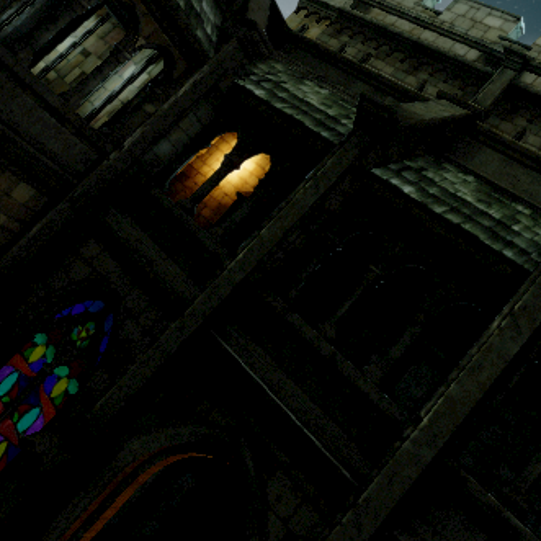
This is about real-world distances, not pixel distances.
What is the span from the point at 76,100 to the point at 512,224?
23.1 feet

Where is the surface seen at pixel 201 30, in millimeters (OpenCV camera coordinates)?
(-1117, -4165, 9117)

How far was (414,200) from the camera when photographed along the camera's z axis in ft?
25.6

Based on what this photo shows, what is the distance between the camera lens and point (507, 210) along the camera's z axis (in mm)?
7455

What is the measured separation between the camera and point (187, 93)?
946 cm

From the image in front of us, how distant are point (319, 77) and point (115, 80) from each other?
29.5ft

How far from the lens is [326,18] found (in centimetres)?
1638

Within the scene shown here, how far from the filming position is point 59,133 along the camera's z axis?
882 cm

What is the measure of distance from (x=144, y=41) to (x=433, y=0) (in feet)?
34.0

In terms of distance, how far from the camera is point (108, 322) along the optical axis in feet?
47.4

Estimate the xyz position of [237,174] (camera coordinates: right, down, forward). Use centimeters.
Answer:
(-81, -275, 1488)

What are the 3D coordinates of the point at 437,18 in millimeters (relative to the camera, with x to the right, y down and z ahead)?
(4851, -7322, 14199)

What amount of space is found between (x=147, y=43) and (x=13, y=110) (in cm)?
230

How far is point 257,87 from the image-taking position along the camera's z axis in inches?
378

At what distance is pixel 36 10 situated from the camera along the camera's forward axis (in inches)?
499

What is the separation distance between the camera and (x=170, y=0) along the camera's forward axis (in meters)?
8.43

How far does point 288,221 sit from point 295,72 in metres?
4.47
